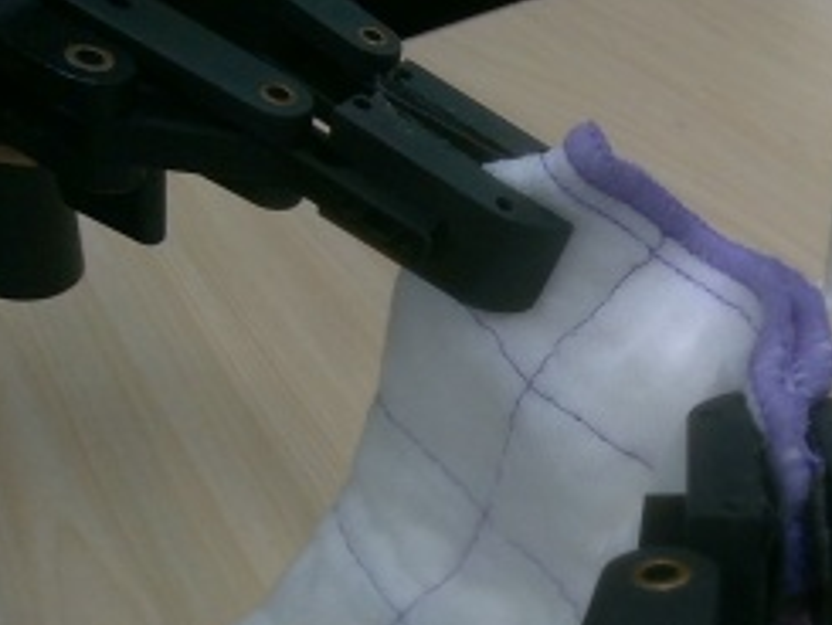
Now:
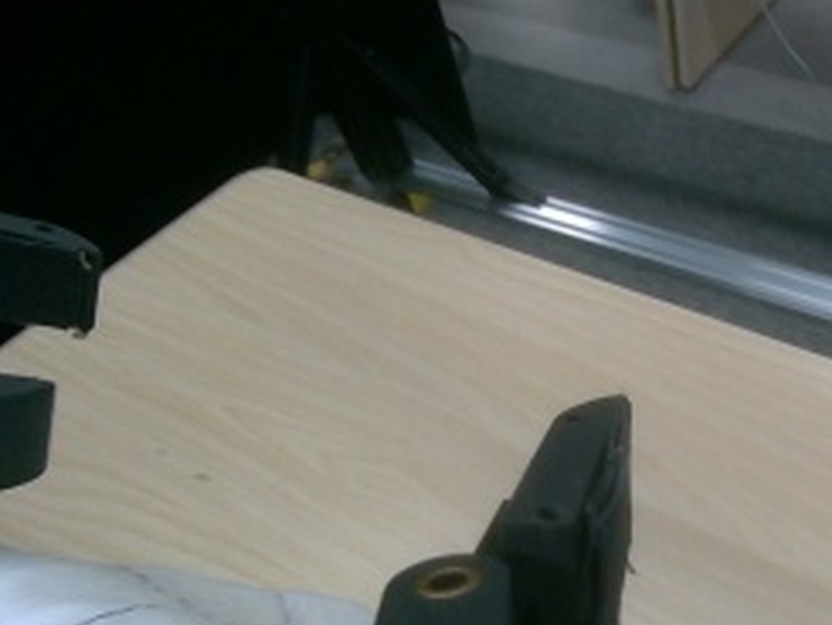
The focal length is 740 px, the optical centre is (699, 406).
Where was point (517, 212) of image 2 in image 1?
hidden
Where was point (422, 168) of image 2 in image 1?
hidden
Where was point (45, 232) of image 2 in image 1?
moved
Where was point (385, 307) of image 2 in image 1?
out of view
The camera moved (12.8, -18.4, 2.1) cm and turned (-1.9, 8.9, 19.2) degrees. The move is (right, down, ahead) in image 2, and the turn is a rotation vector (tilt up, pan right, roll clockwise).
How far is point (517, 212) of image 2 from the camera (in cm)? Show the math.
In image 1: hidden, so can't triangulate
Depth ≈ 144.8 cm
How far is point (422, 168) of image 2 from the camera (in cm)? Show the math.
In image 1: hidden, so can't triangulate
Depth ≈ 152.3 cm
